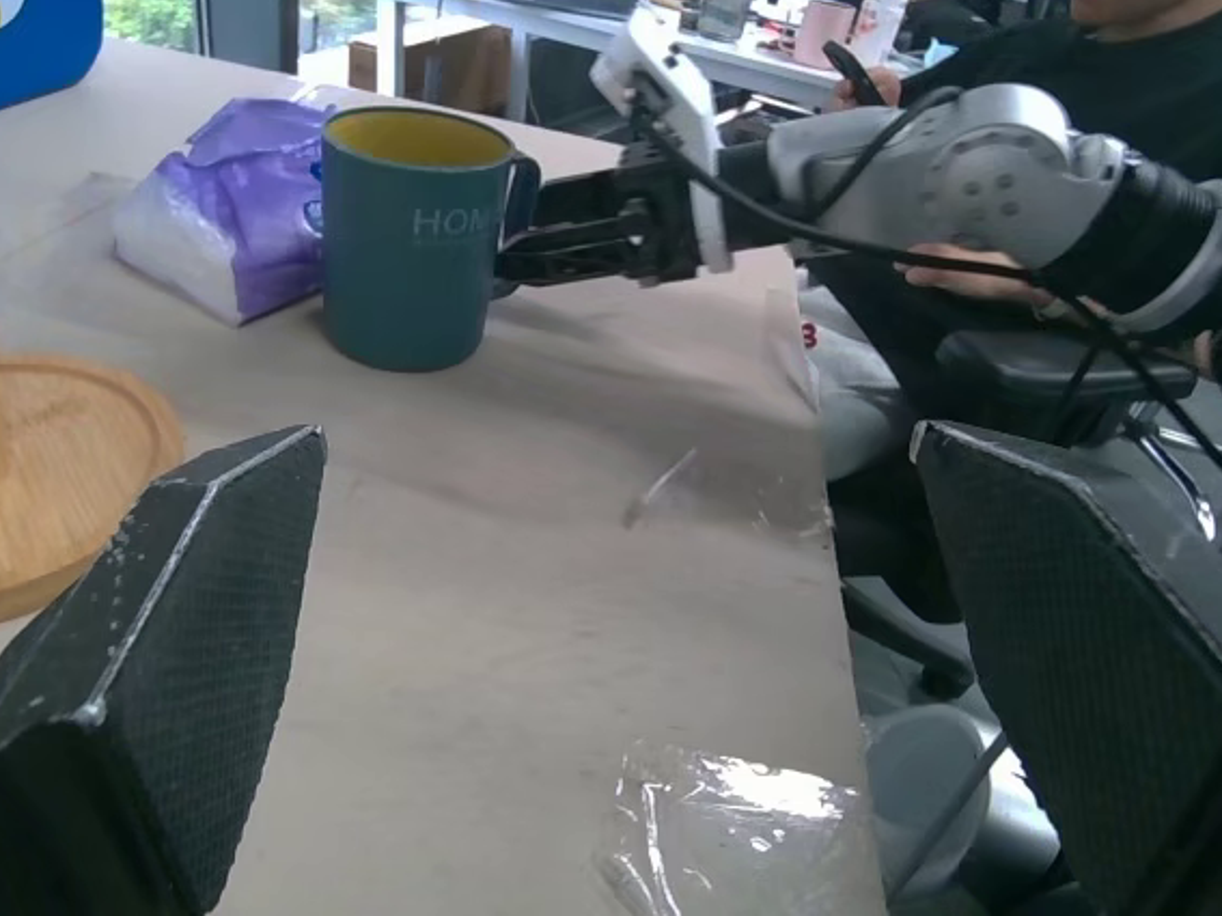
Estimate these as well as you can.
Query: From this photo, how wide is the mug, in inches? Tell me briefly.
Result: A gripper closing on the mug needs an opening of about 2.7 inches.
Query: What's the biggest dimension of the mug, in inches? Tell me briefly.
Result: The maximum extent of the mug is roughly 4.5 inches.
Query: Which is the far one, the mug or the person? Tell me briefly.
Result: Of the mug and the person, the camera is farther from the person.
